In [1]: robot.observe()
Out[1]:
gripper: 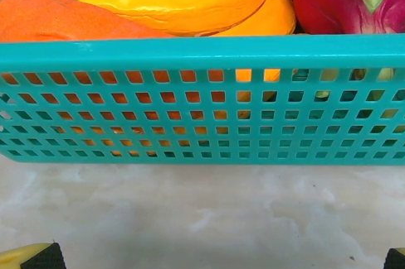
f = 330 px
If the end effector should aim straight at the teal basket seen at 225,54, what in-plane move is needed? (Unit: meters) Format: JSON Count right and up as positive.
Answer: {"right_m": 0.001, "up_m": 0.052}
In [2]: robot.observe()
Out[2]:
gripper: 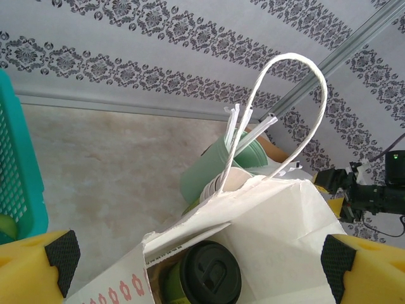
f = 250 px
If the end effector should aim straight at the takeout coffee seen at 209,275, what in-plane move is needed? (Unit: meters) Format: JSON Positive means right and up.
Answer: {"right_m": 0.012, "up_m": -0.202}
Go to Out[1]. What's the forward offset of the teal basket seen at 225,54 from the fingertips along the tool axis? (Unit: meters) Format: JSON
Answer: {"answer_m": 0.034}
